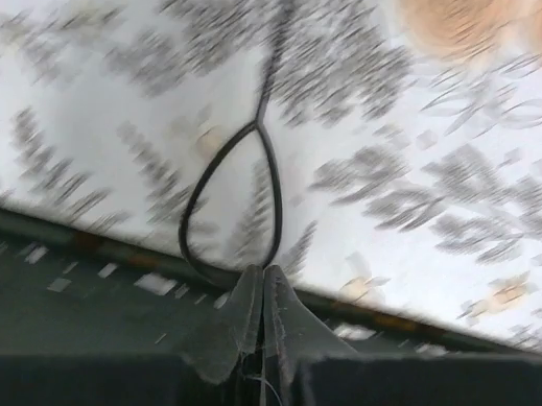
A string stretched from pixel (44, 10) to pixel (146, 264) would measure 8 centimetres.
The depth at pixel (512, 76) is 15 centimetres.
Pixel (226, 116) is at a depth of 14 centimetres.
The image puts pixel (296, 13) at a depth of 14 centimetres.
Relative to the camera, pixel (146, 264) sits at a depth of 15 centimetres.
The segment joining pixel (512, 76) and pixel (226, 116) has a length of 10 centimetres.
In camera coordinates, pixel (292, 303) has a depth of 11 centimetres.
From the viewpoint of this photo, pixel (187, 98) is 14 centimetres away.
